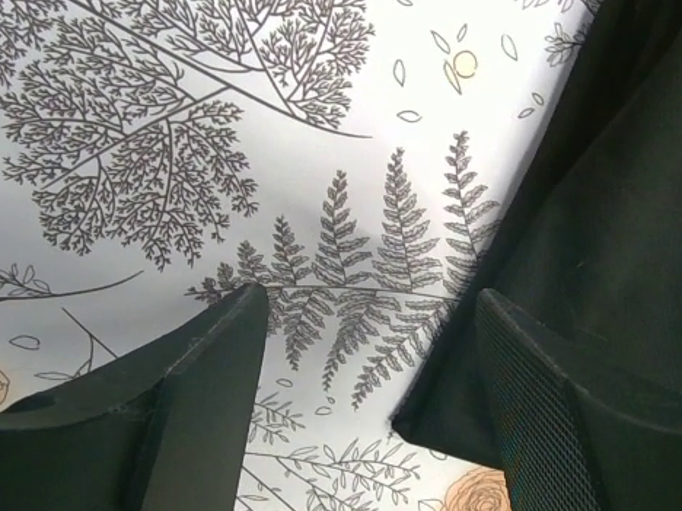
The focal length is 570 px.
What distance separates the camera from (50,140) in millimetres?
141

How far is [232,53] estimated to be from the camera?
5.63 inches

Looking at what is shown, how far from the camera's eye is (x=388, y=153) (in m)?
0.160

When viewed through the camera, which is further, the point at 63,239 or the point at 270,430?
the point at 270,430

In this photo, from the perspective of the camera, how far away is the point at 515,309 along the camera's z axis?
0.125 meters

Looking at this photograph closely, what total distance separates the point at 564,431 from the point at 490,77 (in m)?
0.110

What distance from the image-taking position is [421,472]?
20.1 centimetres

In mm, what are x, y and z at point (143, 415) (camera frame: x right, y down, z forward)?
(-26, 21, 76)

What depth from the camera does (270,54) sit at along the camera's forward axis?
14.5cm

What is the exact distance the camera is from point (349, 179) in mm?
160

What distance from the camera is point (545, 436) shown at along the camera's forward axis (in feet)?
0.289

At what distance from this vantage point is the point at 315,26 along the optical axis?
0.476 feet

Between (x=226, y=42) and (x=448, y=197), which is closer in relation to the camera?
(x=226, y=42)

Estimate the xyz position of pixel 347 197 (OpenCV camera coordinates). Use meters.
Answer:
(0.002, -0.017, 0.162)

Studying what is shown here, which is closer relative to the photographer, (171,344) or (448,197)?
(171,344)

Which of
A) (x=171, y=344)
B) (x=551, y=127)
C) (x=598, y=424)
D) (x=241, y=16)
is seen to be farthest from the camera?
(x=551, y=127)

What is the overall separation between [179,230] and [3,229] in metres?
0.042

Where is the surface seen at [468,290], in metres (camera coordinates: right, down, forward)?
(0.041, 0.011, 0.180)

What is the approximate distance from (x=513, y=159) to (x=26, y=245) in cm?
13.6

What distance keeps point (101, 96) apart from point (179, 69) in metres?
0.020

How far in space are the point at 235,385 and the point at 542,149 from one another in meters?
0.110

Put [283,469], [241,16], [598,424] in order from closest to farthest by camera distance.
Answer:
[598,424] → [241,16] → [283,469]

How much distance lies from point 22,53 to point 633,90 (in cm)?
15.6
